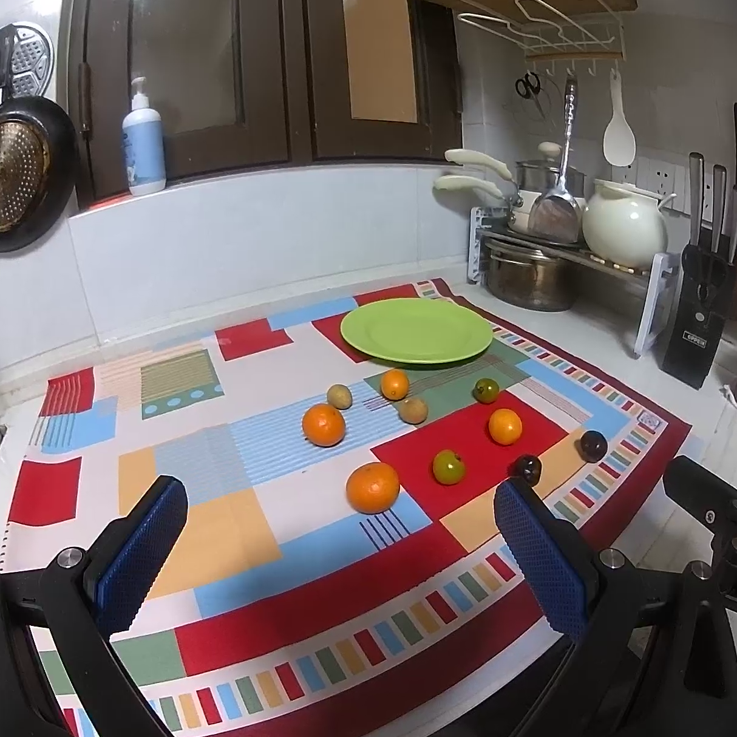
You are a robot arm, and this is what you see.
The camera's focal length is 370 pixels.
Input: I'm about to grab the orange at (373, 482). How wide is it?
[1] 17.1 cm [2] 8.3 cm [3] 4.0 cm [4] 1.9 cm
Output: 3
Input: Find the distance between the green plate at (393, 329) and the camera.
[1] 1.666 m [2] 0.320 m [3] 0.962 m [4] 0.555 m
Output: 4
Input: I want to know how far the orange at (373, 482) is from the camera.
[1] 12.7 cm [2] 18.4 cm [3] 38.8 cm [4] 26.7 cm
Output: 4
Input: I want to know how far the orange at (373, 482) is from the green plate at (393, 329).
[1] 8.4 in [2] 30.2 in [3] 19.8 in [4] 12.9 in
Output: 4
